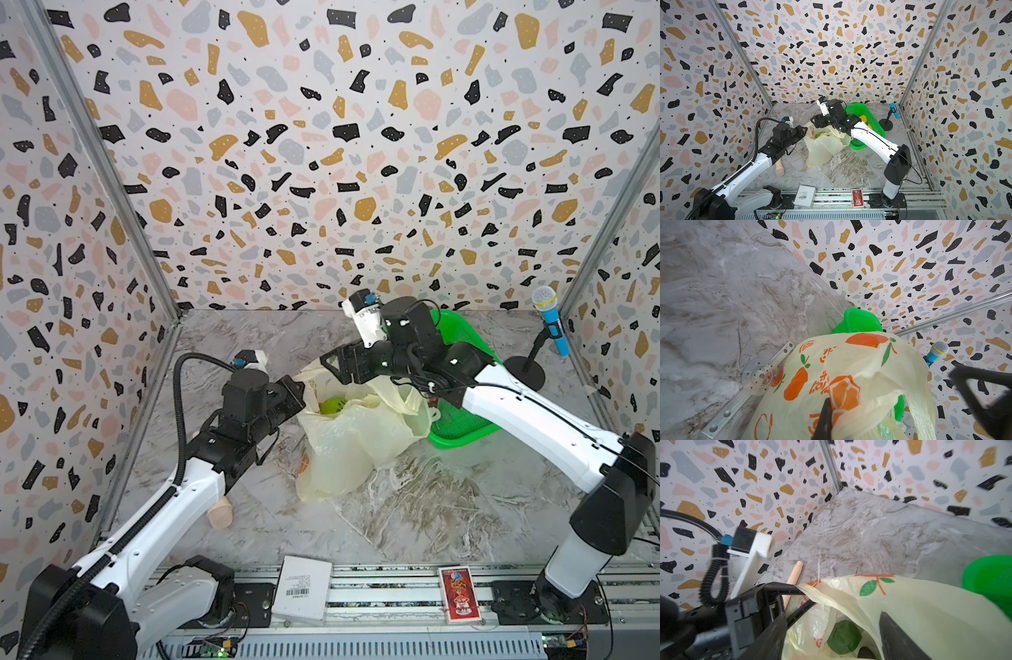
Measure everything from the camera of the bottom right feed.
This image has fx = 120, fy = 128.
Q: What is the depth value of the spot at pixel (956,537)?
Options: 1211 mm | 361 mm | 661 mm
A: 361 mm
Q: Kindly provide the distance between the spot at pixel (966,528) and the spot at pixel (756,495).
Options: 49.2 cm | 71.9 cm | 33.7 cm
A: 71.9 cm
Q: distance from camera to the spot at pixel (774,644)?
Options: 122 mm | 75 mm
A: 75 mm
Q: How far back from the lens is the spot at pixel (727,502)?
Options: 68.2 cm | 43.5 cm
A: 43.5 cm
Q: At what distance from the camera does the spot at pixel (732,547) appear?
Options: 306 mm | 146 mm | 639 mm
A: 146 mm
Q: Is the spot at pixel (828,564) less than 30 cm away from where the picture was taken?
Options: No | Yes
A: No
